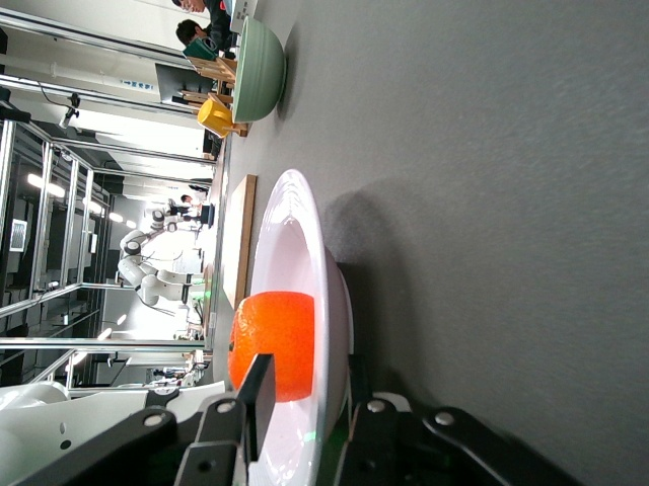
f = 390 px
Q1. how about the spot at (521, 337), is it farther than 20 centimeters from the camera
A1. no

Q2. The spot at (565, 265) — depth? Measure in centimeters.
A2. Depth: 10.0 centimeters.

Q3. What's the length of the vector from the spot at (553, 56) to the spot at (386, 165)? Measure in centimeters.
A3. About 9.9 centimeters.

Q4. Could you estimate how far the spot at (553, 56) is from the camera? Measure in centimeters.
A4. About 10.9 centimeters from the camera.

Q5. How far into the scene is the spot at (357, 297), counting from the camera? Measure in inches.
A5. That's 8.6 inches.

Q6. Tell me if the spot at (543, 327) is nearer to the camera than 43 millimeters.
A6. no

